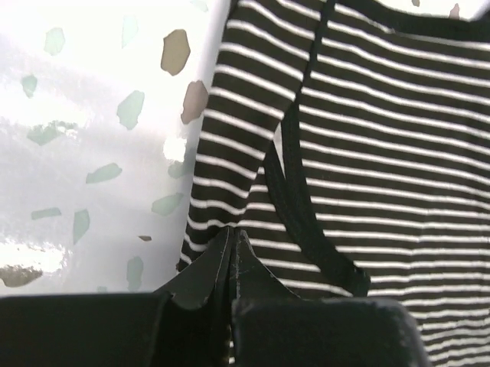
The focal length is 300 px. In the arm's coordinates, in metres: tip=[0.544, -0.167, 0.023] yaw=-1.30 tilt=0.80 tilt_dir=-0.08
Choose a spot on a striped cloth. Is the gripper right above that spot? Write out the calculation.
Striped cloth: at (393, 137)
Spot straight below the gripper: (231, 233)
Offset right in the image ≈ 0.101 m
Offset up in the image ≈ 0.051 m
Image right, in the arm's axes = (cos(yaw), sin(yaw)) = (cos(-1.30), sin(-1.30)) = (0.267, -0.964)
Image up, in the arm's axes = (-sin(yaw), cos(yaw)) = (0.964, 0.267)
Move = offset right × image right + offset up × image up = 0.101 × (0.267, -0.964) + 0.051 × (0.964, 0.267) = (0.076, -0.084) m
Target = tip + move = (0.544, -0.167) + (0.076, -0.084) = (0.620, -0.251) m
Distance to move = √(0.076² + (-0.084)²) = 0.113 m
Lined up (within 0.02 m)? 0.113 ≥ 0.02, so no
